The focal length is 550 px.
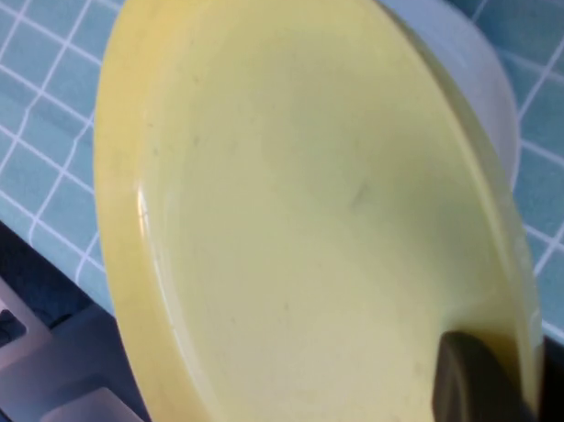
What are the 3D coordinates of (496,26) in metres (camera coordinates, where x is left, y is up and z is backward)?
(-0.115, 0.099, -0.305)

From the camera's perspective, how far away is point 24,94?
42.3 centimetres

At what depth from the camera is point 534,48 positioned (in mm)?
298

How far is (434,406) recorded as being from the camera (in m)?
0.118

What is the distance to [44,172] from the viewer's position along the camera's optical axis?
420 millimetres

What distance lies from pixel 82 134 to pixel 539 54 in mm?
304

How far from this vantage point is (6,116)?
0.426 m

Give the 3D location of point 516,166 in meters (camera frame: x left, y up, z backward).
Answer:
(-0.122, 0.023, -0.295)

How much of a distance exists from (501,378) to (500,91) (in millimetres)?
240

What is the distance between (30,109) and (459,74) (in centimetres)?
31.0

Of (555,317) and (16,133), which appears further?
(16,133)

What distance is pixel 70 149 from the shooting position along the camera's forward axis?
16.25 inches

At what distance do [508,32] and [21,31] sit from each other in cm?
34.3

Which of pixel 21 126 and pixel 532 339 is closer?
pixel 532 339

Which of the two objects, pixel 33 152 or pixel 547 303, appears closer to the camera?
pixel 547 303

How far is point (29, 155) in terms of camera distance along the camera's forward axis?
1.386 ft

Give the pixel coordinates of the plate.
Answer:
(305,223)

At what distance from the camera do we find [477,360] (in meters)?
0.099
